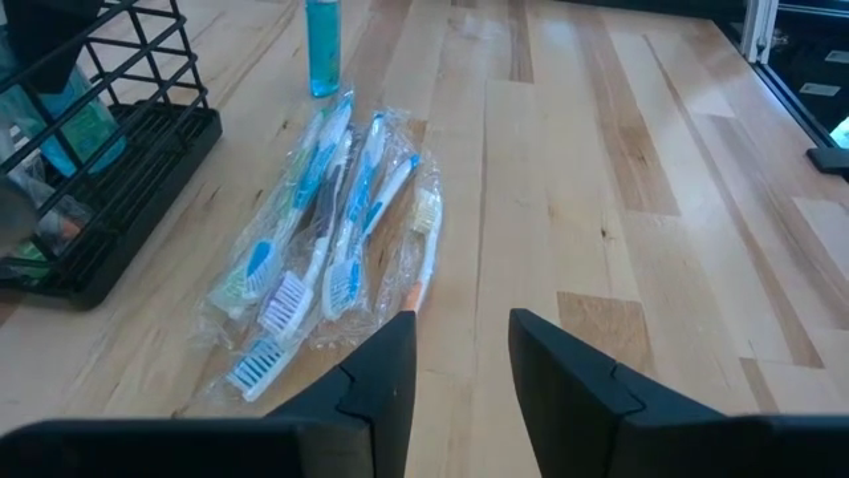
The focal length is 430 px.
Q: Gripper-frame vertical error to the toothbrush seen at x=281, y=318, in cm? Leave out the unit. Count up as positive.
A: -3.4
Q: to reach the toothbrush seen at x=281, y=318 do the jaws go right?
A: No.
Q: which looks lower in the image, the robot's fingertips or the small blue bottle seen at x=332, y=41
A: The robot's fingertips.
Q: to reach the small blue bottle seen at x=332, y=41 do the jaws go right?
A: No.
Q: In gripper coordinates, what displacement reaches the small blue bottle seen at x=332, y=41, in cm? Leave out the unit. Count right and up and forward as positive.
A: (-8.1, 8.7, 25.0)
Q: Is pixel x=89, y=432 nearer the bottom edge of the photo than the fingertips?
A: Yes.
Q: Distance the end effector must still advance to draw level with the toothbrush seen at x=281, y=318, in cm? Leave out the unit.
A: 6.0
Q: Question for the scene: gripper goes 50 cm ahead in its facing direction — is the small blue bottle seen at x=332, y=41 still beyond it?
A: No.
